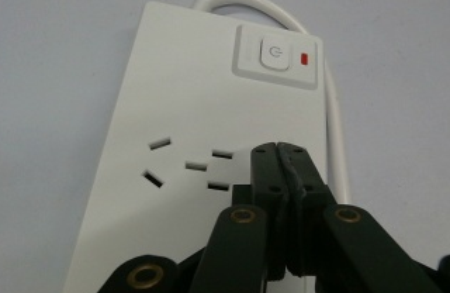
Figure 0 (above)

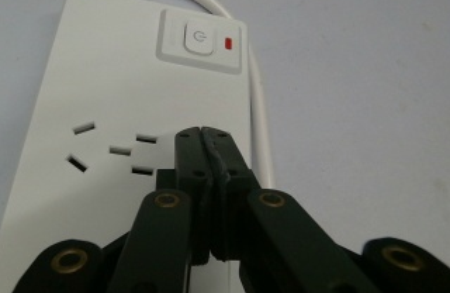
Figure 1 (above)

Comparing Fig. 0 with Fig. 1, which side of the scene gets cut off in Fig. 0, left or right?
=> right
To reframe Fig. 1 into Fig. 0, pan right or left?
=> left
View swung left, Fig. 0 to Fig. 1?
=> no
